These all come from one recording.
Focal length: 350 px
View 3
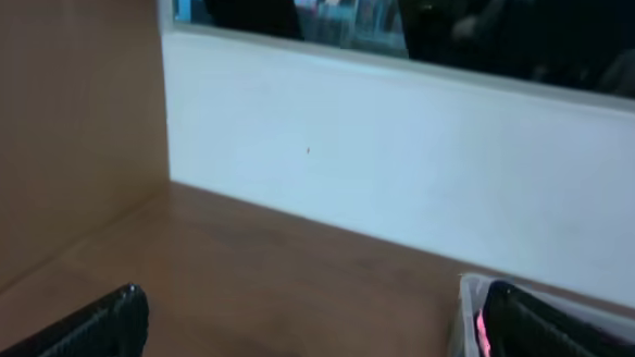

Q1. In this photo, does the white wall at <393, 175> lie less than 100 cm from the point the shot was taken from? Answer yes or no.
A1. Yes.

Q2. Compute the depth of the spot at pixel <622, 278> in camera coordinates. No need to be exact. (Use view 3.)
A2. 71 cm.

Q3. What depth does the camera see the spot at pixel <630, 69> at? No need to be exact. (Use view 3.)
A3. 60 cm.

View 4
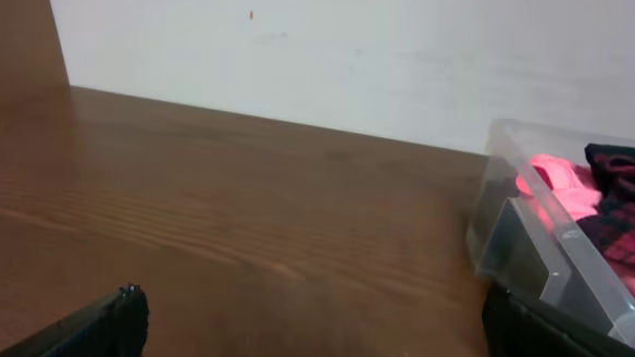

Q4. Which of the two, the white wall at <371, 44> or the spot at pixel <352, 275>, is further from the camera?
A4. The white wall at <371, 44>.

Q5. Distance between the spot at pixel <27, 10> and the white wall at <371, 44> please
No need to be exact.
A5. 55 cm.

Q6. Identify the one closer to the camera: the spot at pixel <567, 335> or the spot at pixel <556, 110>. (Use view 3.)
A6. The spot at pixel <567, 335>.

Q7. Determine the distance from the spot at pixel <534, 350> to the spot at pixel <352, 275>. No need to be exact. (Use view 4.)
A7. 26 cm.

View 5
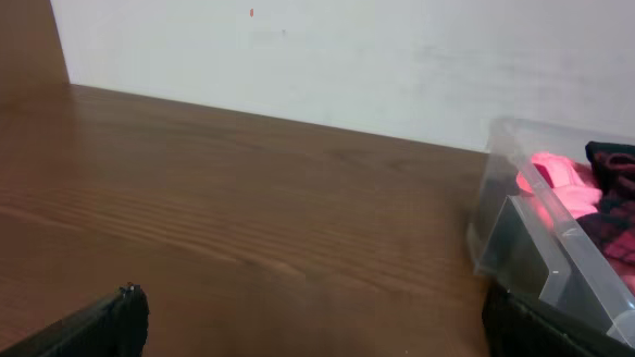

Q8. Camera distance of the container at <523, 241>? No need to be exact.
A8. 26 cm.

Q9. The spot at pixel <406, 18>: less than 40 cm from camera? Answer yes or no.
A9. No.

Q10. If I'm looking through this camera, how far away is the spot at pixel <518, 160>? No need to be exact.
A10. 28 cm.

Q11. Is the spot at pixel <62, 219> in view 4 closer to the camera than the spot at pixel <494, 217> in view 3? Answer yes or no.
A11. Yes.

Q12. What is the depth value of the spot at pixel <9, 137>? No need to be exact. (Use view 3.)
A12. 49 cm.

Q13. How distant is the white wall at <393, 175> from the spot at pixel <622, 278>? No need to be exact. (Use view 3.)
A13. 49 cm.

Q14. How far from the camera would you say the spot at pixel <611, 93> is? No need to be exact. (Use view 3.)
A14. 62 cm.

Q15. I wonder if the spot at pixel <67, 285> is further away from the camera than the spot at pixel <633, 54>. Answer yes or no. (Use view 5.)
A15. No.

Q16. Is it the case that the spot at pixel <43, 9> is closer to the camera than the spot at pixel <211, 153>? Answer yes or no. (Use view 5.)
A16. No.

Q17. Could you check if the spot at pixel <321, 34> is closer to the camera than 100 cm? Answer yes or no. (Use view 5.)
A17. Yes.

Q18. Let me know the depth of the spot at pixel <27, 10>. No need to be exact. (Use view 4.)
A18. 54 cm.

